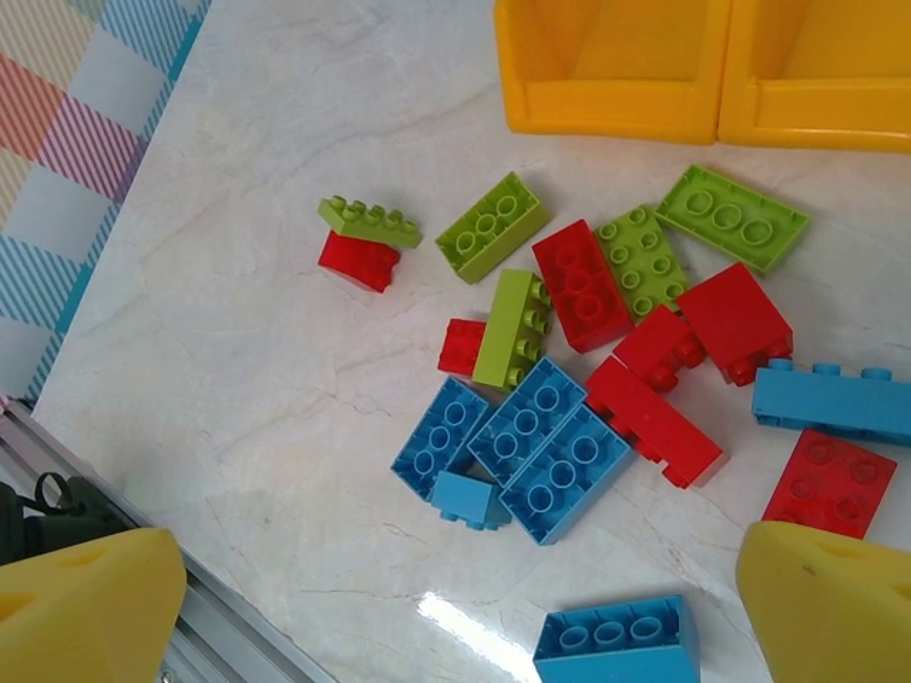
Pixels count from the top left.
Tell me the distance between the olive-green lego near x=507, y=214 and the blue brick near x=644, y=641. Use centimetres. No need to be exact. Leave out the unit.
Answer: 22
